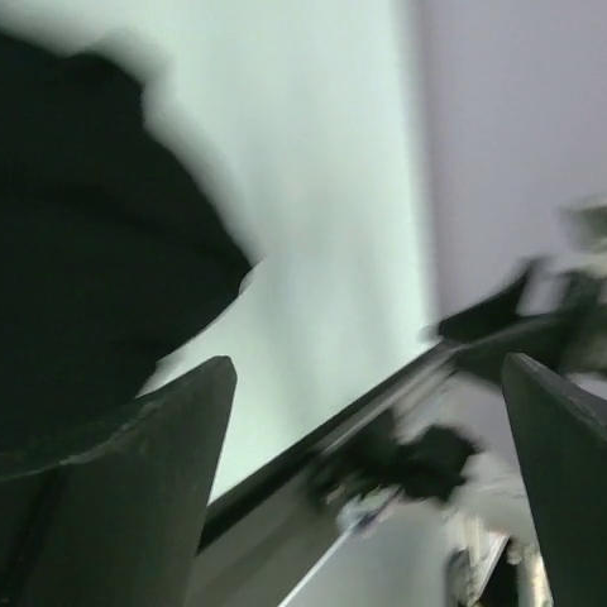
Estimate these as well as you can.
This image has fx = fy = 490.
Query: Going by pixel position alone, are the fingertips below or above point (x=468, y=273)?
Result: below
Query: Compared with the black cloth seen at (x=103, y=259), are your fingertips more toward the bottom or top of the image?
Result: bottom
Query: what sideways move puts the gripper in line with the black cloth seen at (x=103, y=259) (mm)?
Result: 191 millimetres left
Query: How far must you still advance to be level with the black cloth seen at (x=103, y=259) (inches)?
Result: 6.8 inches
